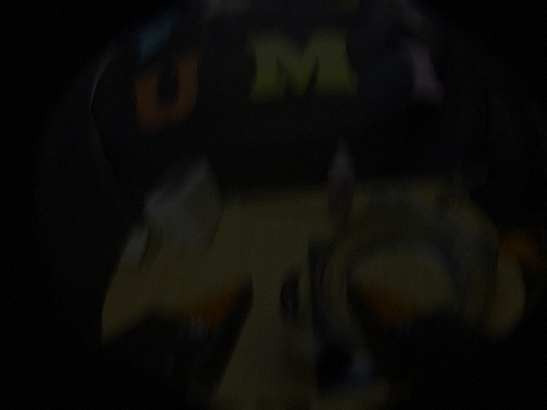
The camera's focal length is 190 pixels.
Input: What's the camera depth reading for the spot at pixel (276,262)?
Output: Approx. 35.4 cm
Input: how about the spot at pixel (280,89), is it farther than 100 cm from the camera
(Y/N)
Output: N
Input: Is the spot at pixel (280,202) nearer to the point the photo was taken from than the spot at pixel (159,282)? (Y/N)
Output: N
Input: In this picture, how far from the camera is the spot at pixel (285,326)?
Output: Approx. 23.5 cm
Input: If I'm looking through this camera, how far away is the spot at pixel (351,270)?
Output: Approx. 22.9 cm
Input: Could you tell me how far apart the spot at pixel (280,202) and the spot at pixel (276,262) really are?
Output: Approx. 22.0 cm
